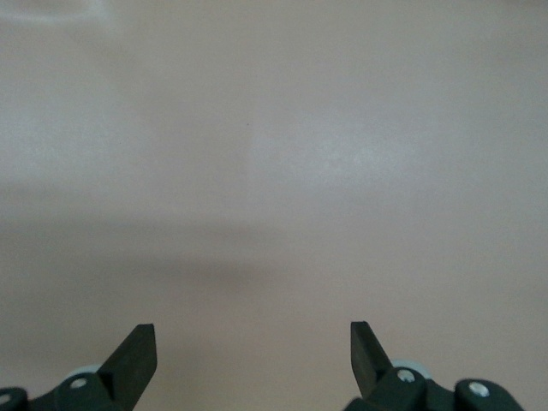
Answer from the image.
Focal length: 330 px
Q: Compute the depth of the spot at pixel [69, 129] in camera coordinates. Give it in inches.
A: 23.6 inches
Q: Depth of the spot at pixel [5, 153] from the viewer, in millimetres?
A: 605 millimetres
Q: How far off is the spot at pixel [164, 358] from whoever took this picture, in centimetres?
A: 62.4 centimetres
